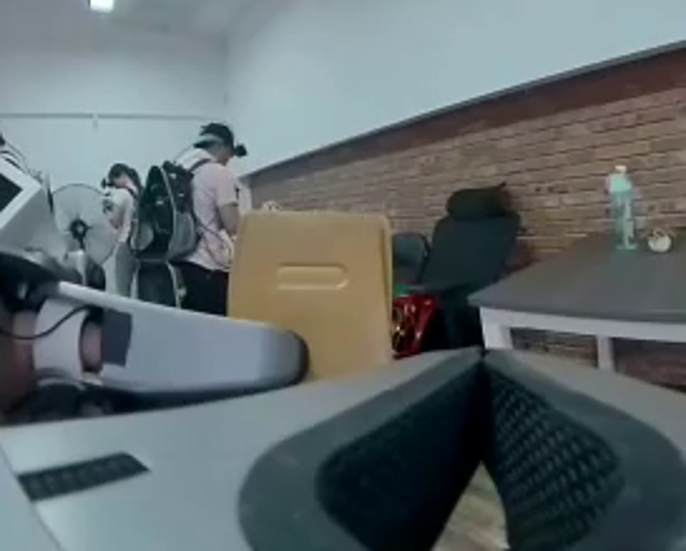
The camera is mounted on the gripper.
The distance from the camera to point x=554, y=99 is 1.28 m.
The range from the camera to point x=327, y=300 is 0.20 m.
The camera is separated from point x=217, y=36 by 4.23 m.
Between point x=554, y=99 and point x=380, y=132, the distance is 1.14 m.
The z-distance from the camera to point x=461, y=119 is 1.74 m.
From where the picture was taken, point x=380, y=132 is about 2.21 m away.
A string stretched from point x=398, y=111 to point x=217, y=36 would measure 3.55 m.
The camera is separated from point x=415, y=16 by 1.67 m.
